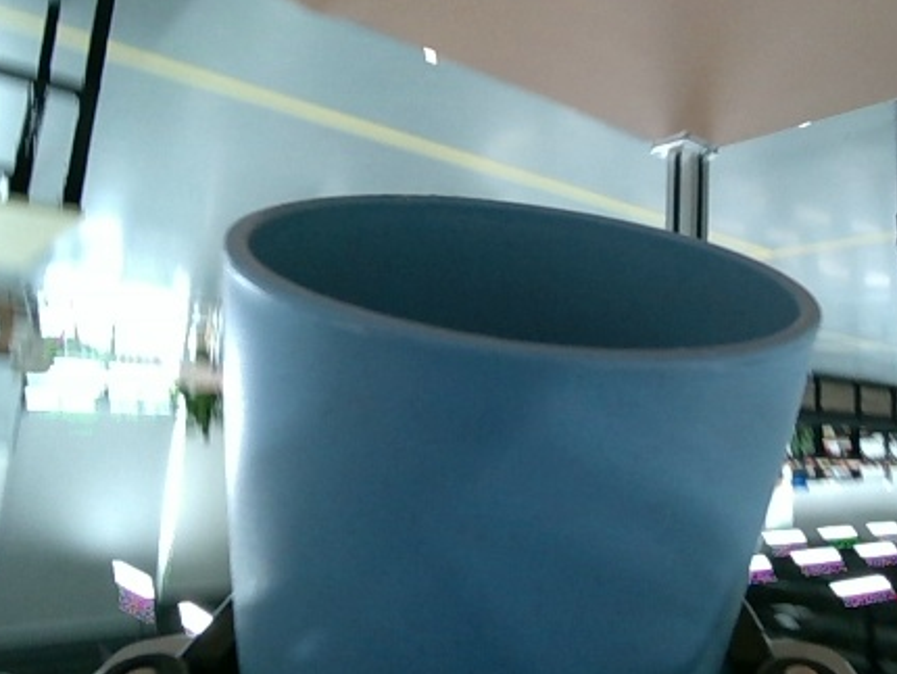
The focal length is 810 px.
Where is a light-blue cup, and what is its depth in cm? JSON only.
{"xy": [501, 472], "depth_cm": 7.8}
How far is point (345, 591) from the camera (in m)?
0.086
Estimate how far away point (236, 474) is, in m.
0.094
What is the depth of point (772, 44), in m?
0.703
